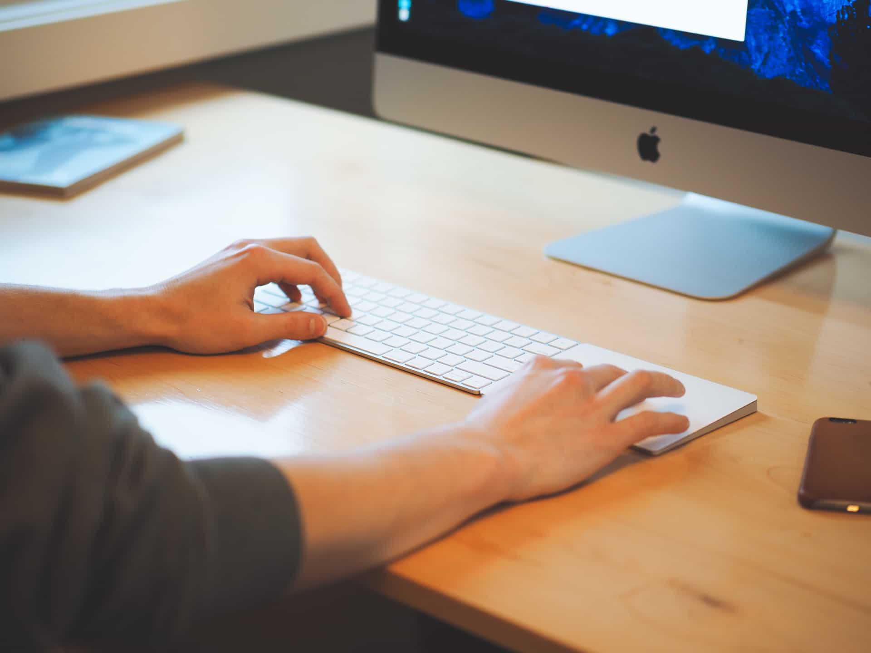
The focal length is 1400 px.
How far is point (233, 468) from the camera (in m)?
0.78
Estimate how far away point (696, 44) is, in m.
1.06
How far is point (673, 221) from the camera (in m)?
1.23
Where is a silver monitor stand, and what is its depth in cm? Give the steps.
Position in the image: (697, 248)
Edges: (545, 250), (833, 238)
Apparent size = √((833 − 545)² + (250 − 238)²) = 288 px
Actual size ≈ 24.0 cm
Depth = focal length × actual size ÷ apparent size = 1400 × 24.0 ÷ 288 = 116.7 cm
